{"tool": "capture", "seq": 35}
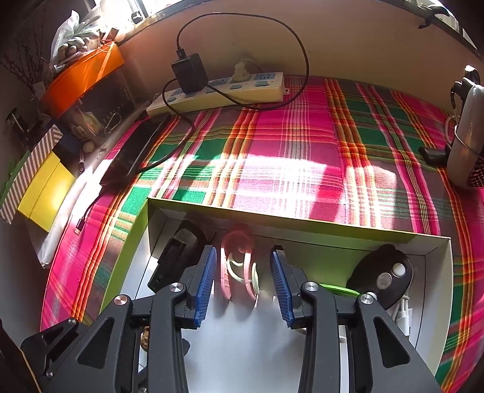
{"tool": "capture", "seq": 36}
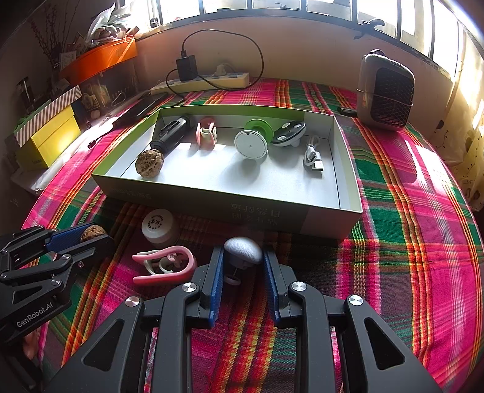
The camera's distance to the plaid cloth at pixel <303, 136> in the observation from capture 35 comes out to 0.200 meters.
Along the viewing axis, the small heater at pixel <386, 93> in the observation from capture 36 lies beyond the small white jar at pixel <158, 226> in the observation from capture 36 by 0.074 meters.
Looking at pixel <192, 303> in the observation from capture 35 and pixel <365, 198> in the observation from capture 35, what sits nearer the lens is pixel <192, 303> in the observation from capture 35.
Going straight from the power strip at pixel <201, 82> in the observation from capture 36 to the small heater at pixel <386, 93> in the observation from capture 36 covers 0.387 meters.
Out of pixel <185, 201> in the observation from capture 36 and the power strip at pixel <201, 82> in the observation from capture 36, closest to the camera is pixel <185, 201> in the observation from capture 36.
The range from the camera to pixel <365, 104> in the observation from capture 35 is 0.223 meters.
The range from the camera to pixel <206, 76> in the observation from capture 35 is 0.294 meters.
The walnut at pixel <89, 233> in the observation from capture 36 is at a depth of 0.119 meters.
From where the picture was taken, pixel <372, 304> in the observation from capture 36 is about 0.093 meters away.
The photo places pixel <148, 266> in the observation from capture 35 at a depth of 0.146 meters.
